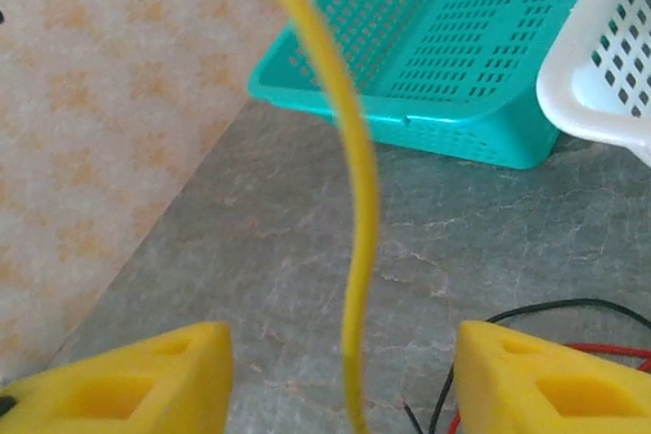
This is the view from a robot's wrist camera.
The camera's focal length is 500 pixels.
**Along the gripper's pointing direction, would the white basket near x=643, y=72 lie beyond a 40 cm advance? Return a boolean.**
false

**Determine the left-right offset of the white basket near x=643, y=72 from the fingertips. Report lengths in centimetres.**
I'd say 15.8 cm to the right.

